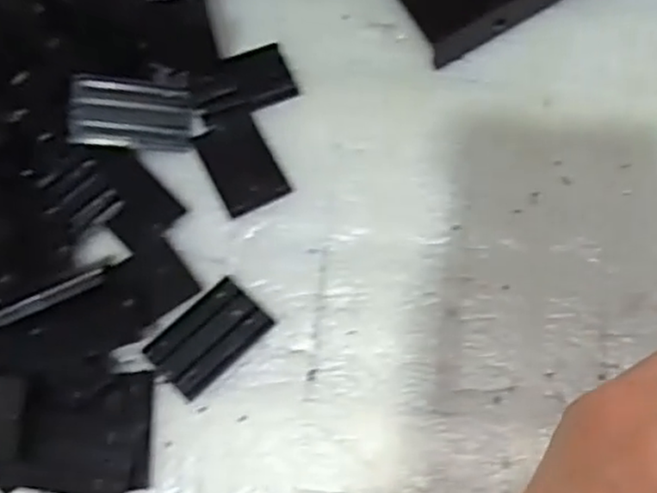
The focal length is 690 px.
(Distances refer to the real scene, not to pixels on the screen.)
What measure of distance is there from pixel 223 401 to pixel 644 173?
0.786ft

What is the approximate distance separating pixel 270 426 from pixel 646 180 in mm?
225

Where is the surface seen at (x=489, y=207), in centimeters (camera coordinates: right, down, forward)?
(8.3, -2.0, 35.5)

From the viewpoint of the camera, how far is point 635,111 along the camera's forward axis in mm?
364

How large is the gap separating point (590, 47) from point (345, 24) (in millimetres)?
137

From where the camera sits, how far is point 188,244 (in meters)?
0.37

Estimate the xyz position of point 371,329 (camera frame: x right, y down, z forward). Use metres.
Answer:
(0.021, 0.040, 0.334)

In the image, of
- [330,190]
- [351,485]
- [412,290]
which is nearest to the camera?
[351,485]

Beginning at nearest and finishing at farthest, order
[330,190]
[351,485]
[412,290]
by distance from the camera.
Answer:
[351,485], [412,290], [330,190]

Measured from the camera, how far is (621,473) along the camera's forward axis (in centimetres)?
16.5

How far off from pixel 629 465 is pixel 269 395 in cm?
19.5

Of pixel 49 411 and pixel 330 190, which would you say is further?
pixel 330 190

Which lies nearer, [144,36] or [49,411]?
[49,411]

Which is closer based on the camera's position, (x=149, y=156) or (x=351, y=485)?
(x=351, y=485)

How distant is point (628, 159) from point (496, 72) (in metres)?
0.09

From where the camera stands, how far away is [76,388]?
32.8 cm

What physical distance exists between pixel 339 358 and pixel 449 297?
0.06m

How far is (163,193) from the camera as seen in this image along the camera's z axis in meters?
0.38

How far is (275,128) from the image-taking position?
39.6 centimetres

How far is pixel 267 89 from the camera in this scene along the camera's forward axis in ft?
1.33

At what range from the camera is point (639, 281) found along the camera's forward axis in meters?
0.32

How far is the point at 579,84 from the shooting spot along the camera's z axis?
0.38 m

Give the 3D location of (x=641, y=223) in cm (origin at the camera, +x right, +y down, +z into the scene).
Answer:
(15.9, -1.3, 33.5)
